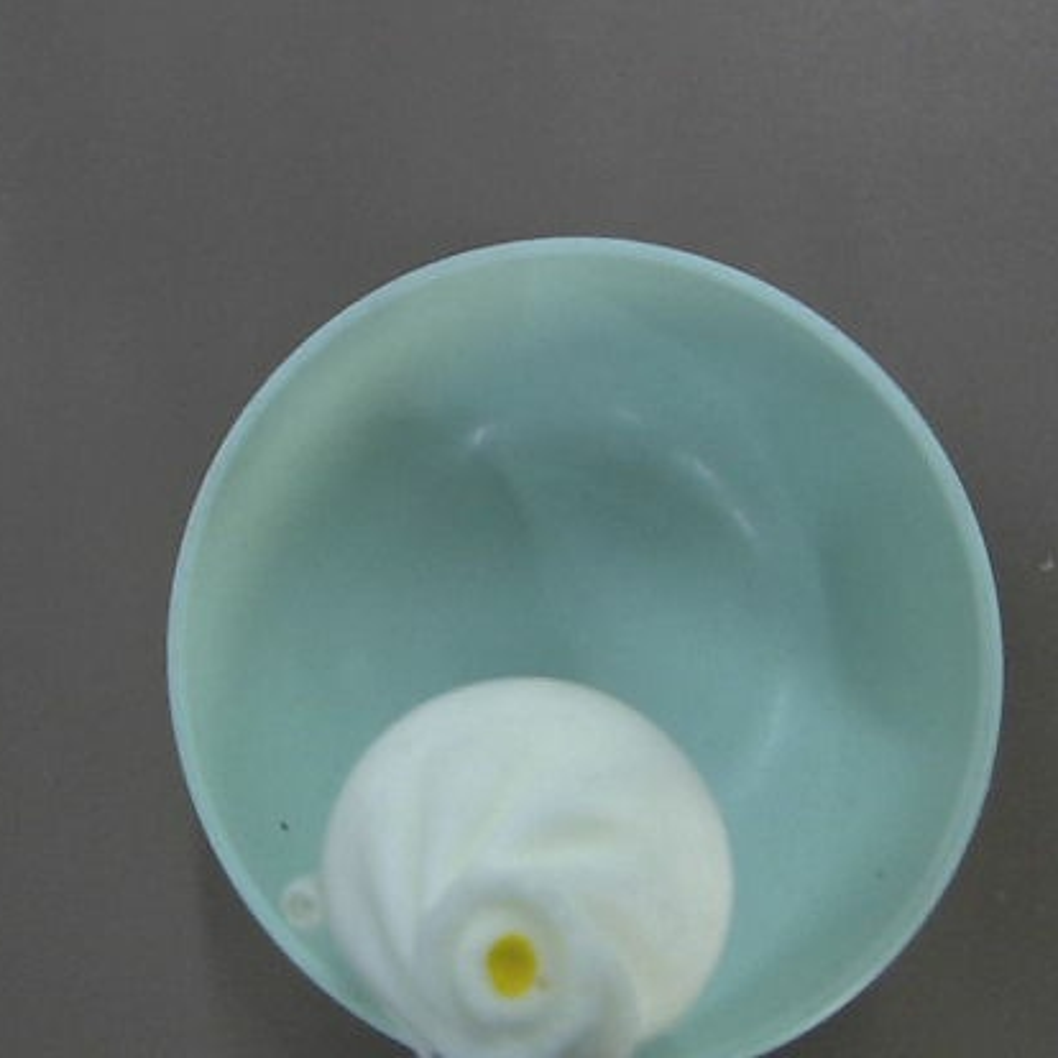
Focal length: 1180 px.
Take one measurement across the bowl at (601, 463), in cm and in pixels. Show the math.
True span ≈ 13.2 cm
Edge pixels: (173, 607), (1000, 681)
Span in the image = √((1000 − 173)² + (681 − 607)²) = 830 px
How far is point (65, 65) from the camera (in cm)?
30.2
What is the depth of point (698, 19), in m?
0.26
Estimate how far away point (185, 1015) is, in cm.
25.1
